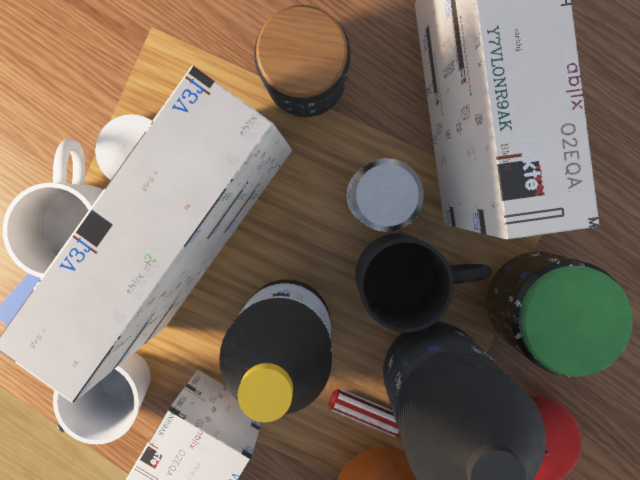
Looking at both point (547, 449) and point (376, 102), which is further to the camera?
point (376, 102)

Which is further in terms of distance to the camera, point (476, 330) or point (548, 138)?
point (476, 330)

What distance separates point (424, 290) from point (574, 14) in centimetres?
26.8

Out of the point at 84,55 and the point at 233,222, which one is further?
the point at 84,55

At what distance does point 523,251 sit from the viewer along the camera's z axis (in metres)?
0.823

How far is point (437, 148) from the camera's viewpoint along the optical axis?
795 mm

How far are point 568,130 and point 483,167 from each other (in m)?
0.064

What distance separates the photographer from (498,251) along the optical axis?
82.3cm

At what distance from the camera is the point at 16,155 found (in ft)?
2.699

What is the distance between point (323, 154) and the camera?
32.29 inches

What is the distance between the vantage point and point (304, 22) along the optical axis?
2.178ft

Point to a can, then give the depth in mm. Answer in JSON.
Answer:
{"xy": [385, 195], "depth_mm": 688}

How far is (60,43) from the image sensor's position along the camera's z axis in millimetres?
818

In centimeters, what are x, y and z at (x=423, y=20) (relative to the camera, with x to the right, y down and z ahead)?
(8.4, -17.7, 77.0)

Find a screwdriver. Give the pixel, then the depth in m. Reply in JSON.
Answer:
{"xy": [364, 411], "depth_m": 0.811}

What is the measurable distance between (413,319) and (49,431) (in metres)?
1.026

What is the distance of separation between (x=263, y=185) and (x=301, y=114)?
67 millimetres

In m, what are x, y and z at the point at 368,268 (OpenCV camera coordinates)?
(0.042, 0.025, 0.820)

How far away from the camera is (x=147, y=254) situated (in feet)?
1.704
